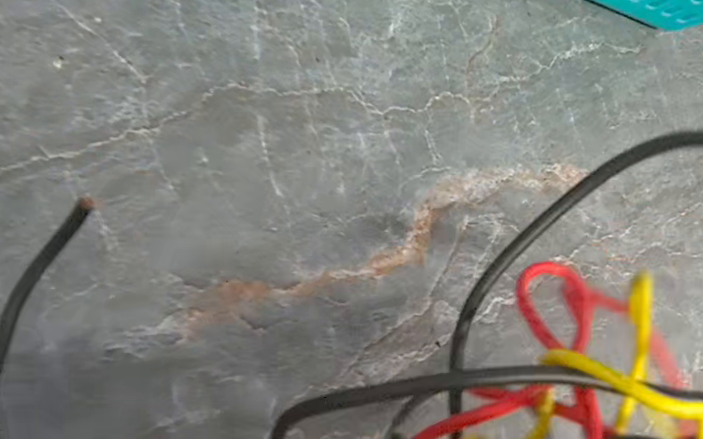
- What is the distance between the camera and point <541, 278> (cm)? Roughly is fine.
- ~21 cm.
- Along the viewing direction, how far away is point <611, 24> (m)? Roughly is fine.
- ~0.27 m.
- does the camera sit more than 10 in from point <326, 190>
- No.
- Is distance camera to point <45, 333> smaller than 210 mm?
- Yes.
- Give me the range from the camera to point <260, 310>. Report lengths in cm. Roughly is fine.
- ~16 cm.
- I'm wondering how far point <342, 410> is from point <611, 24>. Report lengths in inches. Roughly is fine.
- ~8 in.
